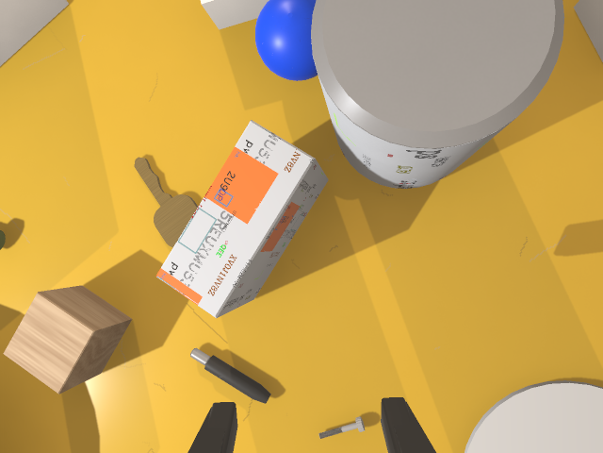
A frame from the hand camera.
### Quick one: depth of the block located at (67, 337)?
Approximately 22.5 cm

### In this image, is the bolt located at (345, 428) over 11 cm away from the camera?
Yes

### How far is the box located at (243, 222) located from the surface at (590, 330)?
Approximately 18.0 cm

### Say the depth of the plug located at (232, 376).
Approximately 24.1 cm

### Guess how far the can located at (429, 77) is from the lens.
Approximately 13.2 cm

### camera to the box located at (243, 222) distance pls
Approximately 18.5 cm

